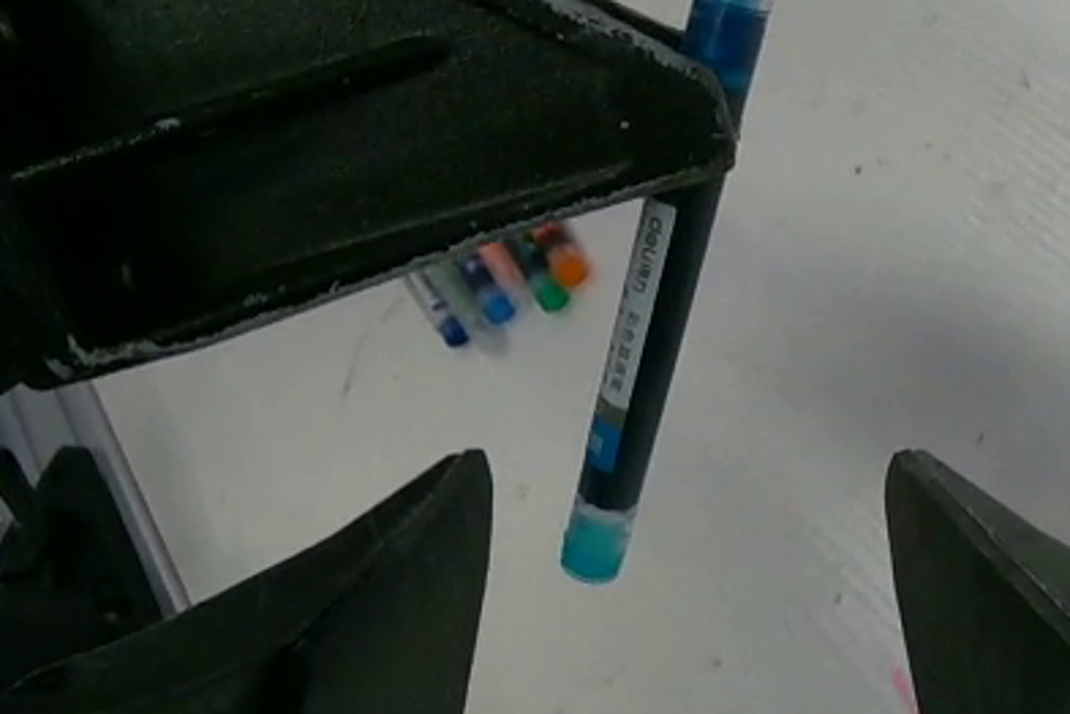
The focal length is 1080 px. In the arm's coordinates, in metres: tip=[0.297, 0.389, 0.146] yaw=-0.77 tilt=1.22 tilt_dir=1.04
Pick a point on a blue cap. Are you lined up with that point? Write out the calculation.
Blue cap: pixel (594, 551)
Spot straight below the gripper: (686, 431)
Error right in the image: about -0.015 m
Error up in the image: about -0.016 m
Image right, in the arm's axes = (cos(yaw), sin(yaw)) = (cos(-0.77), sin(-0.77)) = (0.718, -0.696)
Image up, in the arm's axes = (-sin(yaw), cos(yaw)) = (0.696, 0.718)
Move = error right * image right + error up * image up = -0.015 * (0.718, -0.696) + (-0.016) * (0.696, 0.718) = (-0.022, -0.001) m
New position = tip + move = (0.297, 0.389) + (-0.022, -0.001) = (0.275, 0.388) m
Distance to move = sqrt((-0.022)^2 + (-0.001)^2) = 0.022 m
Lined up (within 0.02 m)? 0.022 >= 0.02, so no
